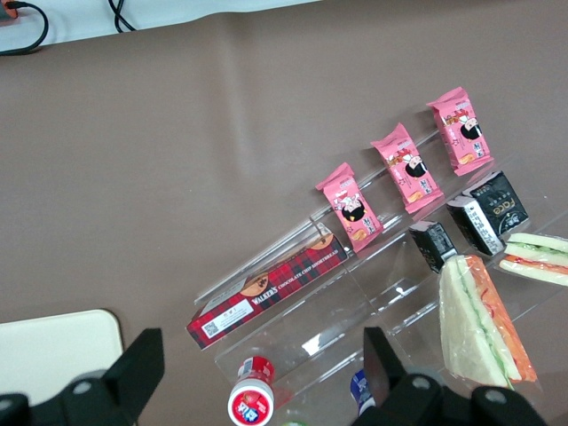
Would you agree or disagree that, from the camera's view, the sandwich is not on the gripper's right?
[1] disagree
[2] agree
[1] disagree
If the arm reached for the image centre instead of the sandwich, which way would it need to shift to reach the sandwich, right or left?
[1] right
[2] left
[1] right
